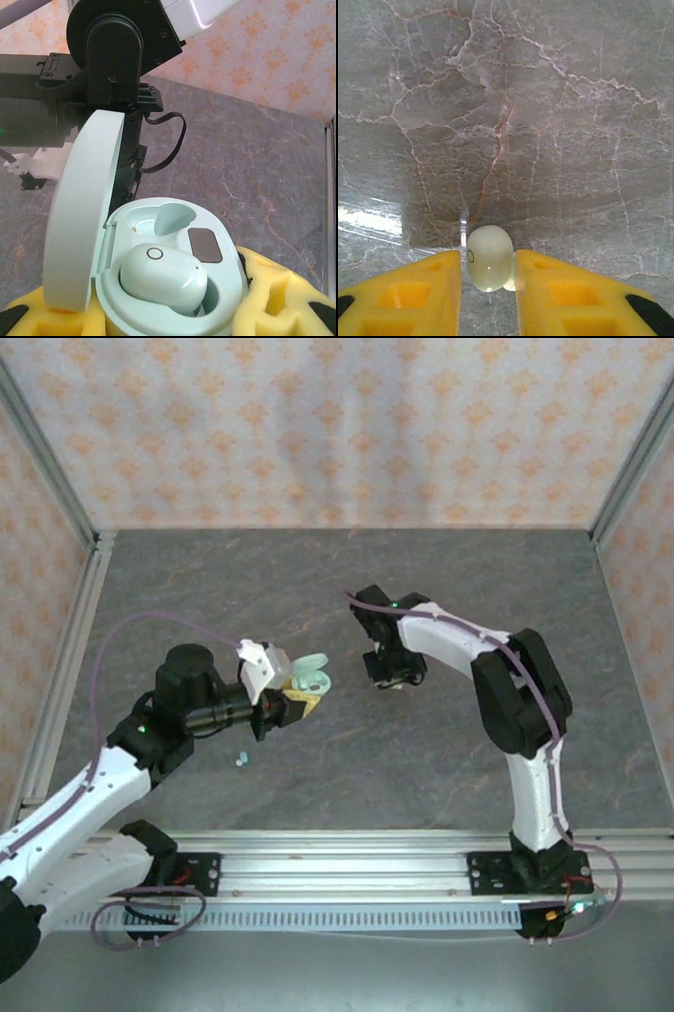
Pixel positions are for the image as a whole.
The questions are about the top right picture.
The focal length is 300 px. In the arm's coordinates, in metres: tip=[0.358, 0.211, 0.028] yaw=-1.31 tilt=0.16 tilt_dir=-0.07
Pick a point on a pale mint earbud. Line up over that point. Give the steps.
Pale mint earbud: at (490, 258)
Spot straight below the gripper: (489, 263)
Offset right in the picture ≈ 0.001 m
Offset up in the picture ≈ 0.003 m
Picture right, in the arm's axes = (cos(yaw), sin(yaw)) = (cos(-1.31), sin(-1.31)) = (0.258, -0.966)
Picture up, in the arm's axes = (-sin(yaw), cos(yaw)) = (0.966, 0.258)
Move = offset right × picture right + offset up × picture up = 0.001 × (0.258, -0.966) + 0.003 × (0.966, 0.258) = (0.003, 0.000) m
Goal = tip + move = (0.358, 0.211) + (0.003, 0.000) = (0.361, 0.211) m
Length of the move = √(0.003² + 0.000²) = 0.003 m
Lined up to begin with (within 0.02 m)? 0.003 < 0.02, so yes
